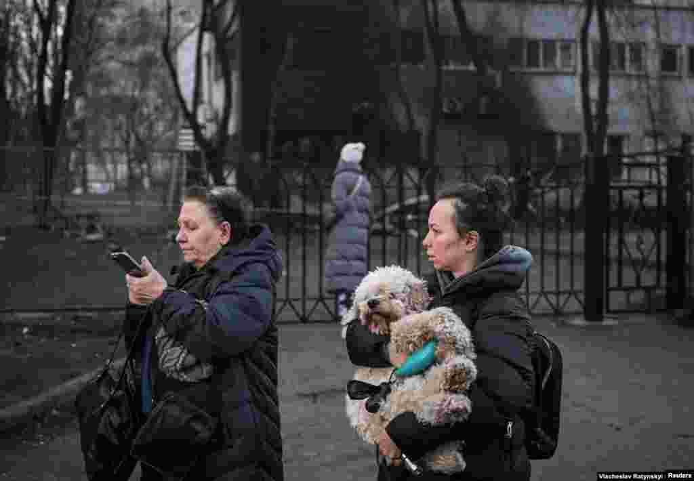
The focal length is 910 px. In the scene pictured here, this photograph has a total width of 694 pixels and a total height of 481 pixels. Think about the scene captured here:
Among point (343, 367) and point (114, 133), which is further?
point (114, 133)

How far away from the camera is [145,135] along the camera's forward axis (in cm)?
5809

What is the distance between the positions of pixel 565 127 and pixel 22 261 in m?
31.9

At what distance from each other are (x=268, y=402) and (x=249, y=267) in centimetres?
54

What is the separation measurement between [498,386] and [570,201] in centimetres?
899

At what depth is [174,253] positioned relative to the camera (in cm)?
1216

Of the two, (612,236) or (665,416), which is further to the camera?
(612,236)

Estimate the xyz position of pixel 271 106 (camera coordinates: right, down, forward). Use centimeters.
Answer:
(-260, -461, 3147)

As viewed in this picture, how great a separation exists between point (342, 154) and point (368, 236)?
3.58 feet

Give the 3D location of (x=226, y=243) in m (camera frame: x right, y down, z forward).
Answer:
(-0.49, 0.01, 3.73)

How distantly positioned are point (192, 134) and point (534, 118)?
64.1 ft

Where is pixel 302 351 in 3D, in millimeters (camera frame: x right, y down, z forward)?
(-458, 1143, 9422)

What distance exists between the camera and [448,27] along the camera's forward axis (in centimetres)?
3825

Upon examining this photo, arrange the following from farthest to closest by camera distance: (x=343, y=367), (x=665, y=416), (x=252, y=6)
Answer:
1. (x=252, y=6)
2. (x=343, y=367)
3. (x=665, y=416)

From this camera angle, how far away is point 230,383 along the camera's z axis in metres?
3.48

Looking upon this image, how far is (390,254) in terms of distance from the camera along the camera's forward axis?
2000cm

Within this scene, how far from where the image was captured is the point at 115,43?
3325cm

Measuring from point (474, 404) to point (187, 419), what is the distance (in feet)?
3.87

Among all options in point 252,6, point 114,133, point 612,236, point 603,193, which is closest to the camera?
point 603,193

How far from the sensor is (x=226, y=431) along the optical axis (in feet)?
11.3

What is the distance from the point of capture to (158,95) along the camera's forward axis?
53.1 m

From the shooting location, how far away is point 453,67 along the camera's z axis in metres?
39.1

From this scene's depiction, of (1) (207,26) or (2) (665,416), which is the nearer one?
(2) (665,416)
